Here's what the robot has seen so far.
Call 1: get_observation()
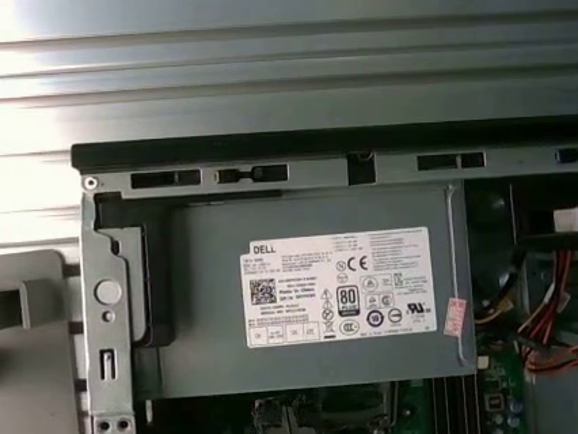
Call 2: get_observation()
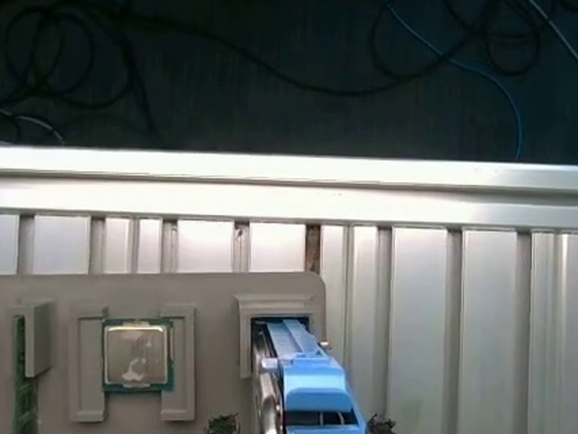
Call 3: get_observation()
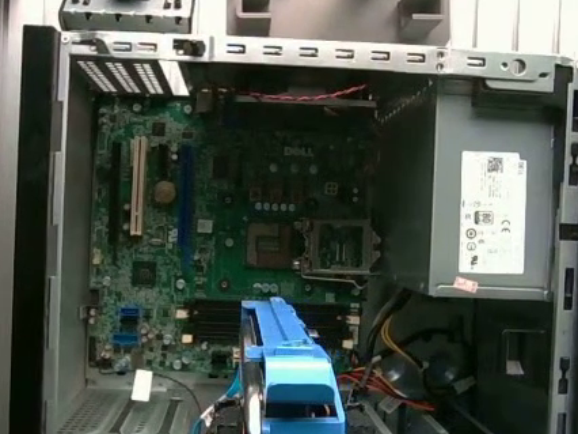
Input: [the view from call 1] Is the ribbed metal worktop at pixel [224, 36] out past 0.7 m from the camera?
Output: Nope
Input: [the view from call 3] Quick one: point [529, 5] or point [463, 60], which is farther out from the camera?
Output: Point [529, 5]
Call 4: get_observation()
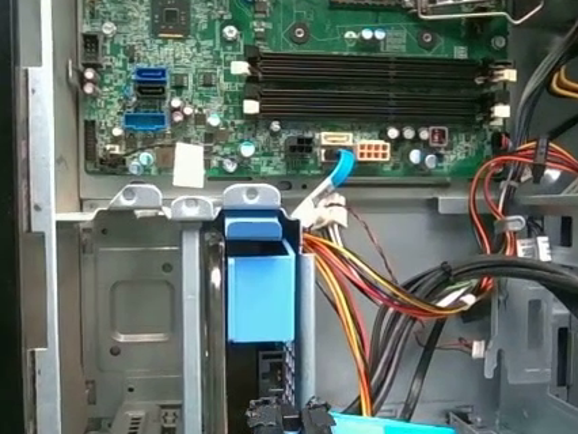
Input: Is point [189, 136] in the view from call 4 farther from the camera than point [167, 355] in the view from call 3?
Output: Nope
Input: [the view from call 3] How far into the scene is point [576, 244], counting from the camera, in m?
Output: 0.349 m
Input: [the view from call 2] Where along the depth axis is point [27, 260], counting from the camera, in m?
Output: 0.287 m
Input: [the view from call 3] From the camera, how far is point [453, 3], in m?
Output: 0.520 m
